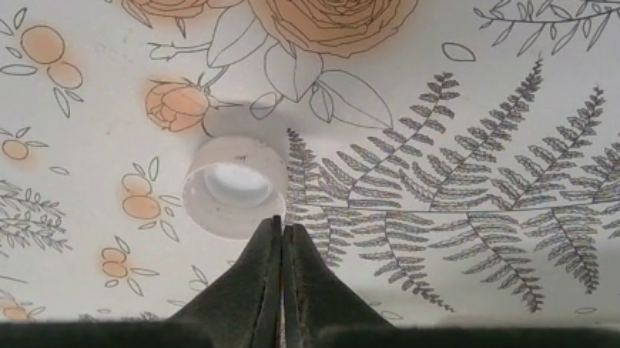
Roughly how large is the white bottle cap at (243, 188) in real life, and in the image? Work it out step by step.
Physical size ≈ 3.1 cm
Edge pixels: (183, 188), (285, 188)
Size in the image = 285 − 183 = 102 px
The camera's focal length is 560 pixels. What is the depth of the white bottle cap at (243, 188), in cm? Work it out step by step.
Distance from the camera = focal length × physical size ÷ size in the image = 560 × 3.1 ÷ 102 = 17.0 cm
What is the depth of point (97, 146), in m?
0.172
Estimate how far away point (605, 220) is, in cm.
17.0
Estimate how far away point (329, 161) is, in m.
0.166
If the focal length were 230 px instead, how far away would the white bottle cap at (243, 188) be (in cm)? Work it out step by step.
Distance from the camera = focal length × physical size ÷ size in the image = 230 × 3.1 ÷ 102 = 7.0 cm
